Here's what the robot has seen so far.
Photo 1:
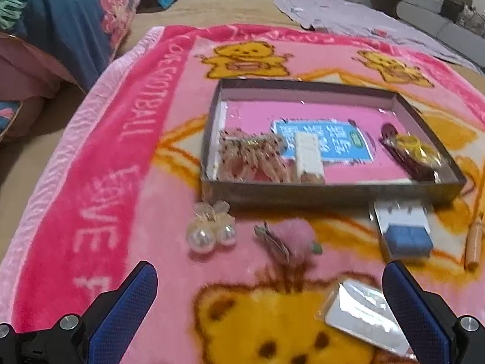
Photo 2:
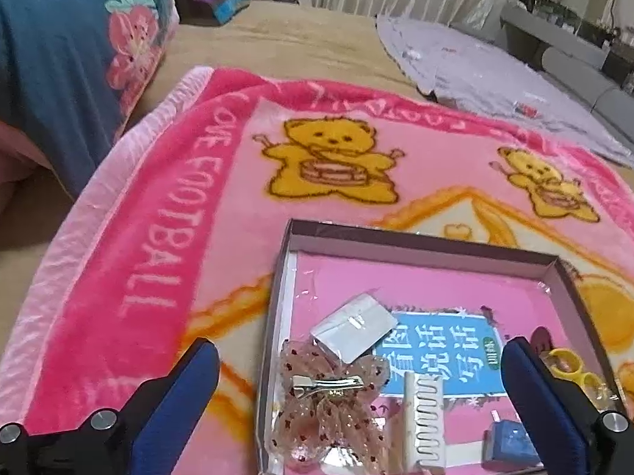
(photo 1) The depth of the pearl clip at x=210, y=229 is 9 inches.
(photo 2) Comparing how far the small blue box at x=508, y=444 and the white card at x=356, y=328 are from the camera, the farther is the white card.
